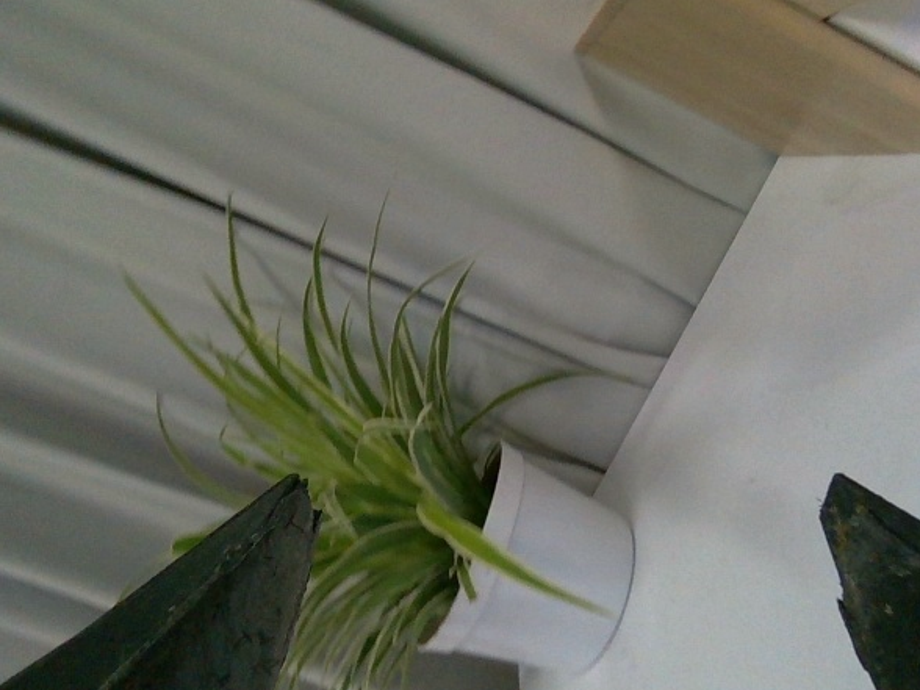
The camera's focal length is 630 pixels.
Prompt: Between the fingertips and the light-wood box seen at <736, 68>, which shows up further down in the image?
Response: the fingertips

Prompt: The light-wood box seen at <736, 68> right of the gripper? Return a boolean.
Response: true

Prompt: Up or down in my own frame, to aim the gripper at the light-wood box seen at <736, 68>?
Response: up

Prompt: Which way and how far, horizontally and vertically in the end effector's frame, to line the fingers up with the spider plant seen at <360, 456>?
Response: left by 0.109 meters, down by 0.206 meters

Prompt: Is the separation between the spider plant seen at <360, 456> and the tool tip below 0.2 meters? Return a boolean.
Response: false

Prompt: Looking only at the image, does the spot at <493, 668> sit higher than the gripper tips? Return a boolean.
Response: false

